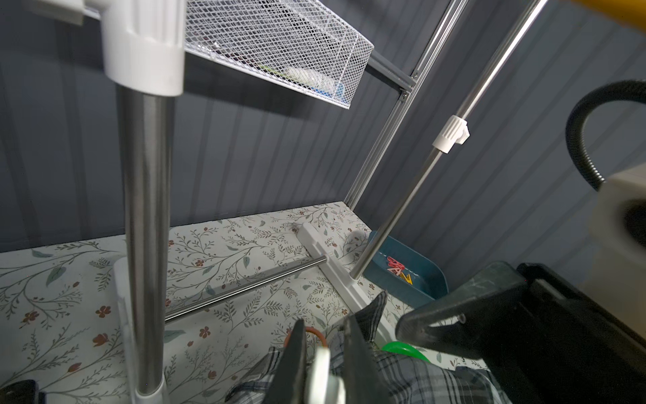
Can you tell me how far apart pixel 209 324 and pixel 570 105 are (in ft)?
2.75

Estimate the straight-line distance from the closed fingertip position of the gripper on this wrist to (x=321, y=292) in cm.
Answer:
43.9

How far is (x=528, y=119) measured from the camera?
548mm

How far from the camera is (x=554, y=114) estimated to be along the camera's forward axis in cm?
51.6

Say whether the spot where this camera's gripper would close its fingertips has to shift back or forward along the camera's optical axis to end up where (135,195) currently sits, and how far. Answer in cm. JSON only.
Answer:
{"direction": "forward", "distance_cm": 2.2}

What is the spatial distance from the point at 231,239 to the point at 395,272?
0.46 m

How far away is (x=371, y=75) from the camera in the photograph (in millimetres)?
608

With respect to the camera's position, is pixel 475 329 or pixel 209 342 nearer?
pixel 475 329

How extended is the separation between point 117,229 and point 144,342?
1.118 ft

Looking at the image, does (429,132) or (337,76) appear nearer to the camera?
(337,76)

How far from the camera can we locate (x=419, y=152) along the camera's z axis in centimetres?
73.3

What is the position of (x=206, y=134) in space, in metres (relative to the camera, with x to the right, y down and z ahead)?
(-0.221, -0.119, 0.427)

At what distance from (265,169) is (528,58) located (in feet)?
2.24

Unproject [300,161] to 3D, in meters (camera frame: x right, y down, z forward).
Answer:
(-0.061, -0.105, 0.631)

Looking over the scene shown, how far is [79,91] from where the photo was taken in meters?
0.29

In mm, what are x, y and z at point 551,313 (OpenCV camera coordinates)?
(120, 55, 118)

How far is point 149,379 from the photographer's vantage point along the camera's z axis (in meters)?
0.22

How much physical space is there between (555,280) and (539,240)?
1.904ft

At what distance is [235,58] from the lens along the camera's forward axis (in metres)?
0.28

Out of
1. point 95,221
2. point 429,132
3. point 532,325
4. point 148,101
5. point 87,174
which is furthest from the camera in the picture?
point 429,132

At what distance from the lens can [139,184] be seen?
0.11 metres

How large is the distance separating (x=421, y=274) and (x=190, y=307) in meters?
0.61

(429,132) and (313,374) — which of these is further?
(429,132)

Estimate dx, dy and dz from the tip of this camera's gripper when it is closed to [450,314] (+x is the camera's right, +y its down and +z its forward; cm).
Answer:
(7.2, 0.9, 3.3)

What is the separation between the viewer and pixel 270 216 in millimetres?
644

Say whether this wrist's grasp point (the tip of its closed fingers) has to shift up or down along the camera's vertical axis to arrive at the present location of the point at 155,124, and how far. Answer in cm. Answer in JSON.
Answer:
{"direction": "up", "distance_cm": 8.4}

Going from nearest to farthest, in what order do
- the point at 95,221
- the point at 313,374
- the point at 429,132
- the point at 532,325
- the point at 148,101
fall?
1. the point at 313,374
2. the point at 148,101
3. the point at 532,325
4. the point at 95,221
5. the point at 429,132
